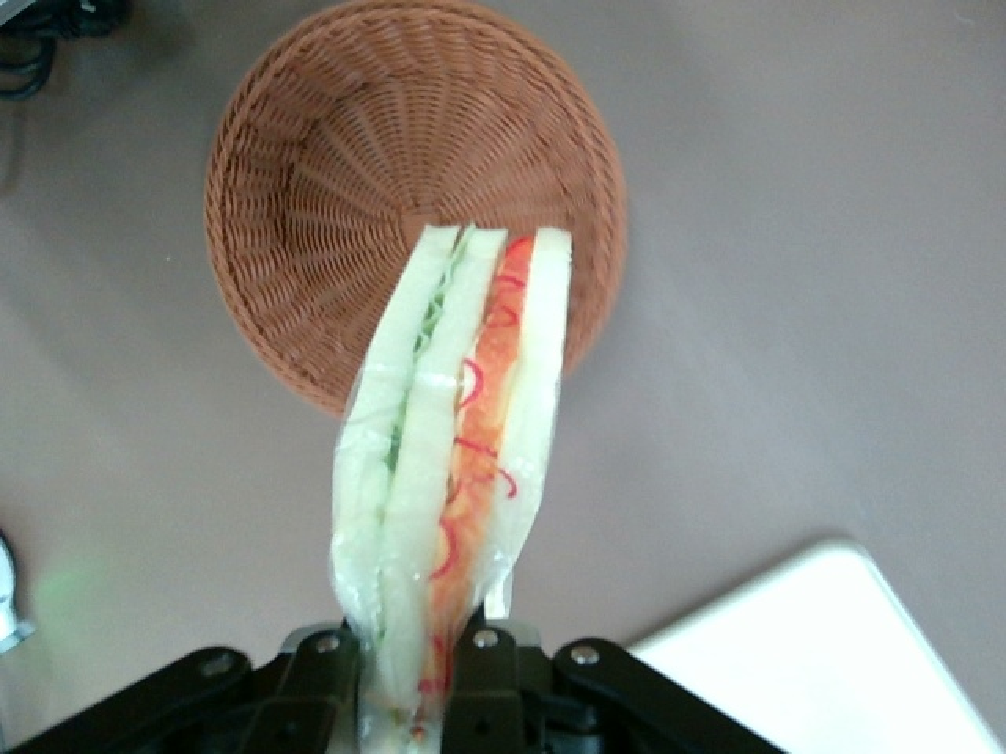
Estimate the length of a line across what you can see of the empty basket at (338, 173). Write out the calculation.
Actual size ≈ 28.6 cm
Edge pixels: (207, 234), (614, 153)
Size in pixels = sqrt((614 - 207)^2 + (234 - 153)^2) = 415 px
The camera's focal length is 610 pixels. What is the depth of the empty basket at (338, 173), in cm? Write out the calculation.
Depth = focal length * actual size / size in pixels = 610 * 28.6 / 415 = 42.0 cm
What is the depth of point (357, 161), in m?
0.445
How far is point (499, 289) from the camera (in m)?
0.173
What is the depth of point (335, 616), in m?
0.566
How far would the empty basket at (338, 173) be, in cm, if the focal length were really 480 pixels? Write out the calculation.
Depth = focal length * actual size / size in pixels = 480 * 28.6 / 415 = 33.1 cm
